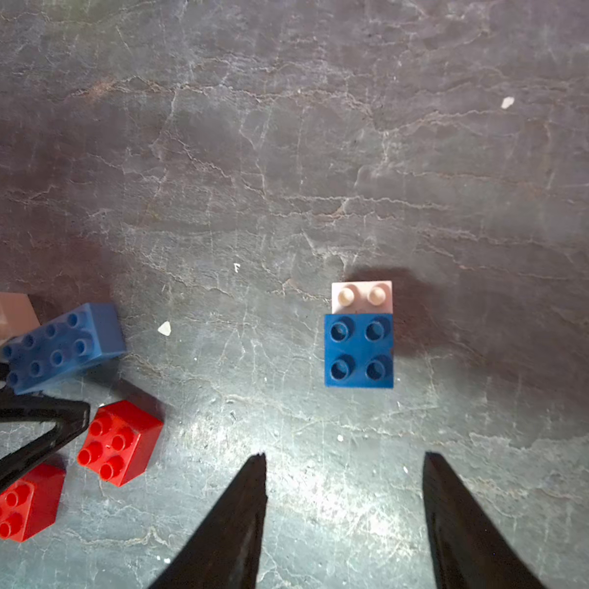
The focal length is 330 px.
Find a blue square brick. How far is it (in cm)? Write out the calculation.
Pixel: (78, 340)
Edges: (50, 321), (73, 374)
Size in the image = √((73 − 50)² + (374 − 321)²) = 58 px
Physical size ≈ 3.4 cm
Distance = focal length × physical size / size in the image = 330 × 3.4 / 58 = 19.3 cm
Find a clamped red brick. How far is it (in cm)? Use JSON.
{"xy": [114, 455], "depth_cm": 19.0}
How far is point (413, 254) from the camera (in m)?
0.191
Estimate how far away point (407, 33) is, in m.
0.202
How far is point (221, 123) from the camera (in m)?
0.218
